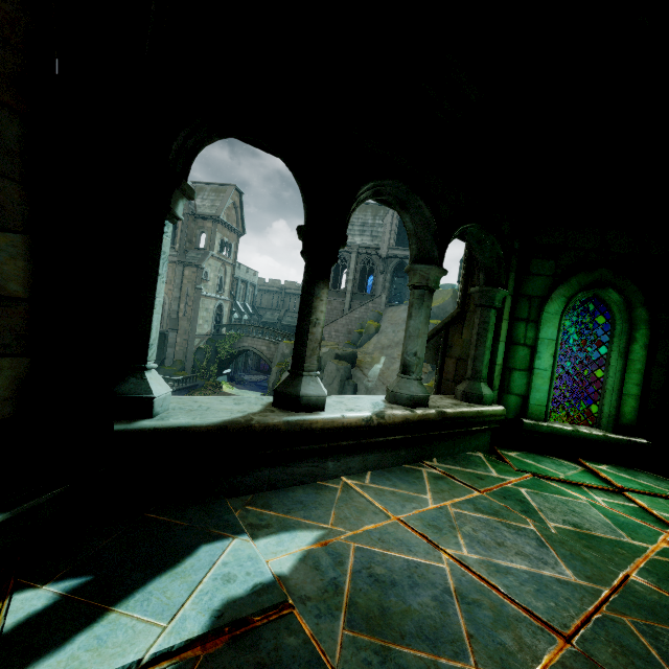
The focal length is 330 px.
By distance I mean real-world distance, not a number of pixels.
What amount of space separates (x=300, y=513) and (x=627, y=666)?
71.8 inches

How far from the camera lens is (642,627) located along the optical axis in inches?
70.1

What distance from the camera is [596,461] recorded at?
4.42 meters

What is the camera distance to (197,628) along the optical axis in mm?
1391

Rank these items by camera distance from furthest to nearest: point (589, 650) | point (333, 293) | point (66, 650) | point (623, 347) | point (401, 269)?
point (401, 269) > point (333, 293) > point (623, 347) > point (589, 650) > point (66, 650)

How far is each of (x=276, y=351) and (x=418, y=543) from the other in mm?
34605

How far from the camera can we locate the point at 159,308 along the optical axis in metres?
2.22

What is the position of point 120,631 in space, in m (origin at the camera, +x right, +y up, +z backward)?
(-0.85, -1.19, -1.33)

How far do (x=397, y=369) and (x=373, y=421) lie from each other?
78.9 feet

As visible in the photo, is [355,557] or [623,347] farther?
[623,347]

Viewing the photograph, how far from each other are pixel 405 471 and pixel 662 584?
6.17 ft

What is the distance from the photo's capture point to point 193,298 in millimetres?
35594

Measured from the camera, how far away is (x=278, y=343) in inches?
1480

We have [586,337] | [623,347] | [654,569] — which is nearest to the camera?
[654,569]

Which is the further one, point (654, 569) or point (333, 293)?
point (333, 293)

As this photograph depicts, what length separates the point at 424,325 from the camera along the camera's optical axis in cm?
366

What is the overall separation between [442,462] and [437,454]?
139 mm

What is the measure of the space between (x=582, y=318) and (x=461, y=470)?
11.0 metres

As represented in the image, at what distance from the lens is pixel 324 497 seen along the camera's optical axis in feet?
8.82

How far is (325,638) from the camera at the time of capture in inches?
57.5

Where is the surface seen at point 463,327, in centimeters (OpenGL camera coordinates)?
(187, 10, -484)

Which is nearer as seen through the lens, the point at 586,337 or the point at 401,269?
the point at 586,337

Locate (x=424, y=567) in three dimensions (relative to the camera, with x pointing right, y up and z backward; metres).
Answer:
(0.54, -1.39, -2.01)
